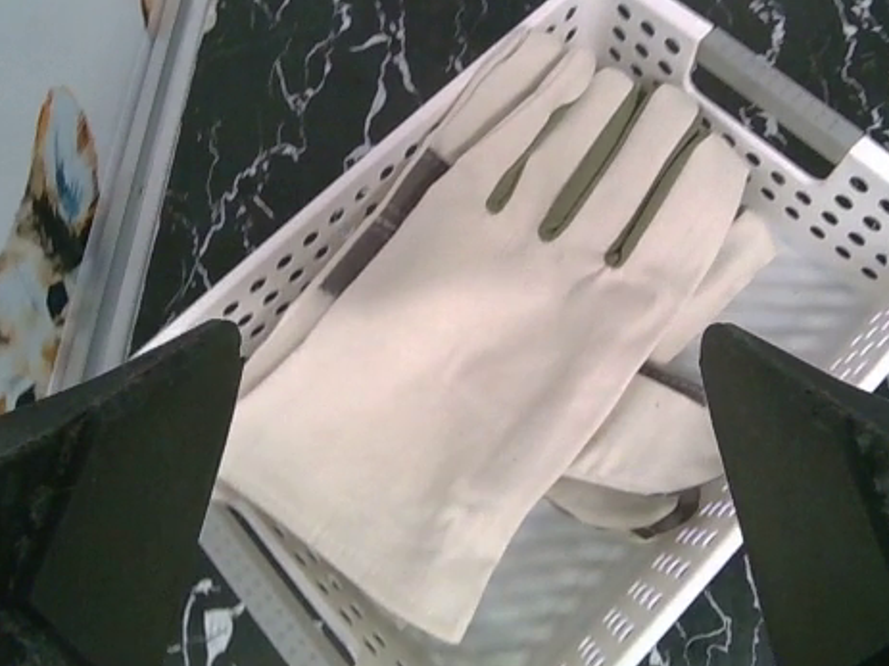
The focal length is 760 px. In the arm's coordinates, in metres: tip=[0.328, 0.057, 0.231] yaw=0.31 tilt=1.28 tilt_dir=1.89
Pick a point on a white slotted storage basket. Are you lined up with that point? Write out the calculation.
White slotted storage basket: at (878, 248)
Spot straight below the gripper: (495, 454)
Gap right in the image ≈ 0.170 m
Gap up in the image ≈ 0.088 m
Image right, in the arm's axes = (cos(yaw), sin(yaw)) = (cos(0.31), sin(0.31)) = (0.952, 0.305)
Image up, in the arm's axes = (-sin(yaw), cos(yaw)) = (-0.305, 0.952)
Move = gap right × image right + gap up × image up = 0.170 × (0.952, 0.305) + 0.088 × (-0.305, 0.952) = (0.135, 0.136) m
Goal = tip + move = (0.328, 0.057) + (0.135, 0.136) = (0.463, 0.193) m
Distance to move = √(0.135² + 0.136²) = 0.192 m
Lined up (within 0.02 m)? 0.192 ≥ 0.02, so no
